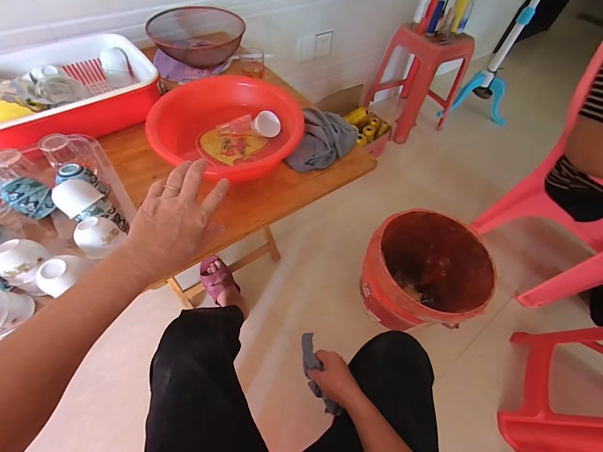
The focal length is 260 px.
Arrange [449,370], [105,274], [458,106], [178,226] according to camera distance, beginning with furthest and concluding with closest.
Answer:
[458,106]
[449,370]
[178,226]
[105,274]

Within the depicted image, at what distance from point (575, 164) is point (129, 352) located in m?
1.428

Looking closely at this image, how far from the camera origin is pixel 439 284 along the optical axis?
2.931ft

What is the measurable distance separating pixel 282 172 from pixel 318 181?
0.242 feet

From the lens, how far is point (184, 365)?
0.410 m

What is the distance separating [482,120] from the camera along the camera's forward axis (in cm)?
158.1

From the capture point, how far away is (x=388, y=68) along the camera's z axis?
1.516 meters

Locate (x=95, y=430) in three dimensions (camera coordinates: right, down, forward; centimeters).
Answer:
(-55.3, 55.0, 70.6)

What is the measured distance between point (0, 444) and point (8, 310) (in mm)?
192

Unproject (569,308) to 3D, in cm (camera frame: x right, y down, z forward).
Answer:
(93.3, 28.9, 91.2)

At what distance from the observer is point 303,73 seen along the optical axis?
112.0cm

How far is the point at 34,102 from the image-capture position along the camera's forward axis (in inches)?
17.80

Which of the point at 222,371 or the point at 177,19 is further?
the point at 177,19

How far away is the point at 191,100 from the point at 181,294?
1.882ft

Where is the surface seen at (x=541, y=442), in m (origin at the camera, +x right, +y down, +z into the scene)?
(0.614, 0.554, 0.669)

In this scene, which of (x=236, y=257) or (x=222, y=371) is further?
(x=236, y=257)

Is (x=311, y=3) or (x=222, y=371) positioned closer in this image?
(x=222, y=371)

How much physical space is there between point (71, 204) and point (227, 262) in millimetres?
649

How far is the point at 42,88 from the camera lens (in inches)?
19.26

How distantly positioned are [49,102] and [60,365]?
0.482 meters

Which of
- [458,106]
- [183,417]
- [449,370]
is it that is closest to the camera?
[183,417]

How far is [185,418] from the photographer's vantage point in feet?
1.246

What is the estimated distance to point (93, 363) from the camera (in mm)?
799
